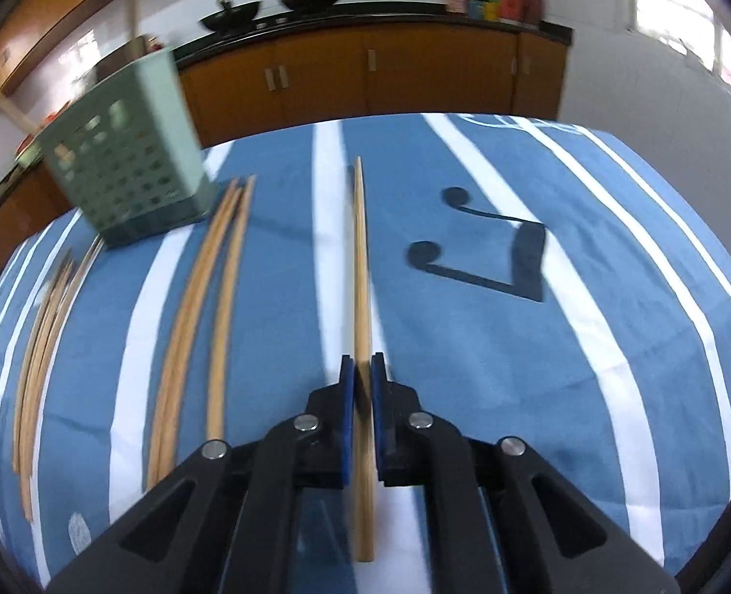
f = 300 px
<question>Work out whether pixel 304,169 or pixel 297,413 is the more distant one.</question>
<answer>Pixel 304,169</answer>
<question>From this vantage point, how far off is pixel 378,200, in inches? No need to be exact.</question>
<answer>8 inches</answer>
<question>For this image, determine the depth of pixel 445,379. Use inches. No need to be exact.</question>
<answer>5 inches</answer>
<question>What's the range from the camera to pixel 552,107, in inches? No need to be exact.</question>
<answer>48 inches</answer>
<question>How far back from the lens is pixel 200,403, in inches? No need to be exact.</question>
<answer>5 inches</answer>
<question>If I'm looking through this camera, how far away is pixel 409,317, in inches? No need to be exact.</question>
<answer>6 inches</answer>
